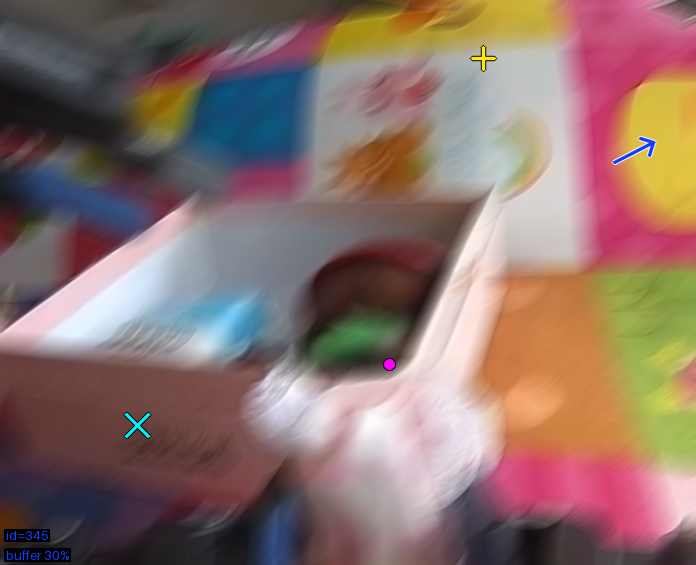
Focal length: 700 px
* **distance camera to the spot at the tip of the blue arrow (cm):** 46.4
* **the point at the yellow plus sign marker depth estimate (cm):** 50.2
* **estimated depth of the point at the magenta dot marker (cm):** 27.6
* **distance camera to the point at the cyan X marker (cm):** 27.3
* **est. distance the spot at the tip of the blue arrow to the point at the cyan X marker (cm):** 39.0
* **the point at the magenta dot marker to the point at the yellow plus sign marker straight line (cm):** 31.2
